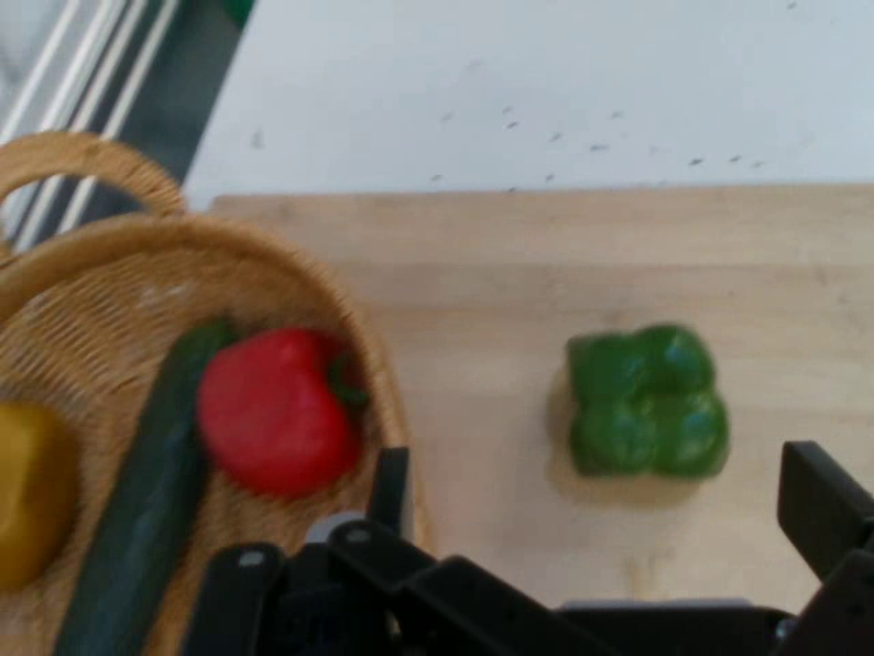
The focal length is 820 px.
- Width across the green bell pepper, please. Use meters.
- I'd estimate 0.052 m.
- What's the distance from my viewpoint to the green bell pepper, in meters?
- Maybe 0.311 m.
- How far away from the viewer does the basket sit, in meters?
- 0.433 m, roughly.
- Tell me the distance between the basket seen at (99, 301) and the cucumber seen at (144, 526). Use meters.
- I get 0.128 m.
